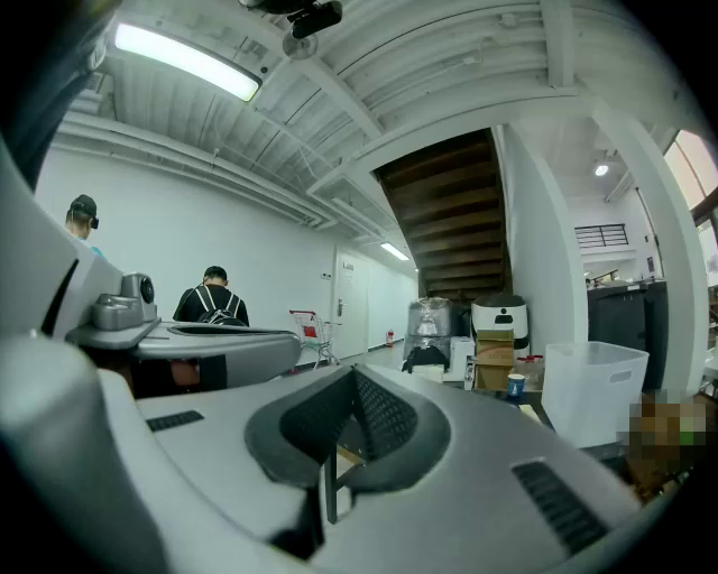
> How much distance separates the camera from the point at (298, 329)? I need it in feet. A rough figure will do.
8 ft.
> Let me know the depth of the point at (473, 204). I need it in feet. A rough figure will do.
5 ft.
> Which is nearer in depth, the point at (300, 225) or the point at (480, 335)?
The point at (480, 335).
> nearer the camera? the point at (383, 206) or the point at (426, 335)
The point at (426, 335).
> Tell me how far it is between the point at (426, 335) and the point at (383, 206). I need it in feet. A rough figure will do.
6 ft.
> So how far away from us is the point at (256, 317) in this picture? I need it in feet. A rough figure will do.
6 ft.
